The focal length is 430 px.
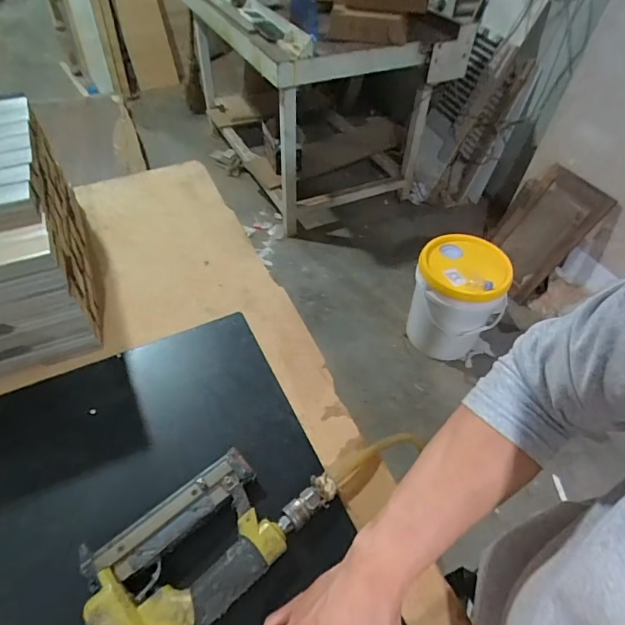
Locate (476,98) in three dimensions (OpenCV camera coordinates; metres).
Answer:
(0.767, -1.000, 2.029)

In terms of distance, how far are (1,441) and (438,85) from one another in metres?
2.067

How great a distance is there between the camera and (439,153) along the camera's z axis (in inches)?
87.27

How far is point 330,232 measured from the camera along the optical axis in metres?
2.090

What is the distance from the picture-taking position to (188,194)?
0.813m

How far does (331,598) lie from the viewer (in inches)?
13.97

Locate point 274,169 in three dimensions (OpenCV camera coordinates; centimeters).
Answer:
(-17.7, -66.3, 201.2)

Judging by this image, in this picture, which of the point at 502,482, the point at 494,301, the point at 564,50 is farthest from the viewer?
the point at 564,50

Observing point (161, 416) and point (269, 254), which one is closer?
point (161, 416)

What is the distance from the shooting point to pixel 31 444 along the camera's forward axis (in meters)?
0.499

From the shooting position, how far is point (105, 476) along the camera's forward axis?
0.486 m

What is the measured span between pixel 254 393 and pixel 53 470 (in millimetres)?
236

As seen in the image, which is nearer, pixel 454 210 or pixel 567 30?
pixel 567 30

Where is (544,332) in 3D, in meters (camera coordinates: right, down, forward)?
(0.187, 0.016, 0.350)

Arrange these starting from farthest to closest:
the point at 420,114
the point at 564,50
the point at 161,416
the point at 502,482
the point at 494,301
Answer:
the point at 420,114, the point at 564,50, the point at 494,301, the point at 161,416, the point at 502,482

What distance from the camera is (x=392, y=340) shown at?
1637 millimetres

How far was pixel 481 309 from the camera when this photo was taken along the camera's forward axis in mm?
1396

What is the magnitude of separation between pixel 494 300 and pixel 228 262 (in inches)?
38.49

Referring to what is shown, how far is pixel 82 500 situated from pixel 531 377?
466mm

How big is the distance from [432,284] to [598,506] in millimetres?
1089

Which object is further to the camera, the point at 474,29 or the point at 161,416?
the point at 474,29

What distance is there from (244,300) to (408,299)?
1232 millimetres

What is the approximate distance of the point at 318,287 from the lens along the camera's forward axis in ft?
5.938
